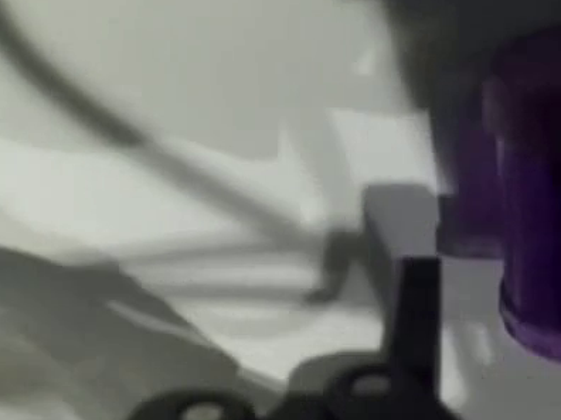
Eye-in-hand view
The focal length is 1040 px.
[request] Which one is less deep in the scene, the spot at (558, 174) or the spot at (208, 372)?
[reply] The spot at (558, 174)
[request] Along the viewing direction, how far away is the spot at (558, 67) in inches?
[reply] Approx. 7.0 inches
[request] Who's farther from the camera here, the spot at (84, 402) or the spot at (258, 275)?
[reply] The spot at (258, 275)
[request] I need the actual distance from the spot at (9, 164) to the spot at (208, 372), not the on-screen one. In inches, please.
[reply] Approx. 2.6 inches
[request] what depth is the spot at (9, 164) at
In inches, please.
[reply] Approx. 9.2 inches
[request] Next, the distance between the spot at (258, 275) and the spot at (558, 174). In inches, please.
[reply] Approx. 3.5 inches
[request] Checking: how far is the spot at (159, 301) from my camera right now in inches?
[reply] Approx. 9.7 inches
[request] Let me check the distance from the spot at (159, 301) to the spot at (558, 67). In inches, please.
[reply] Approx. 4.4 inches
